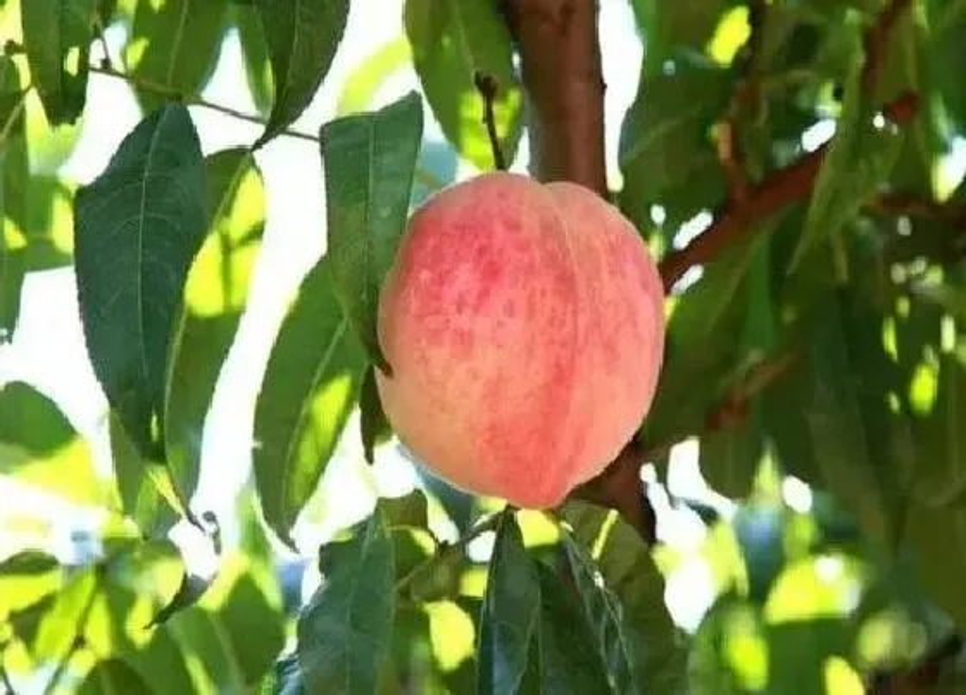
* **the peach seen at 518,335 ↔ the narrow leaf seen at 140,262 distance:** 90 mm
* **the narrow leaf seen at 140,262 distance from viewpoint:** 570 mm
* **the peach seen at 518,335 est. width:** 66 mm
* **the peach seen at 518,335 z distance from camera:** 603 mm
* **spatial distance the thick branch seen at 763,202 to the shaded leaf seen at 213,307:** 181 mm
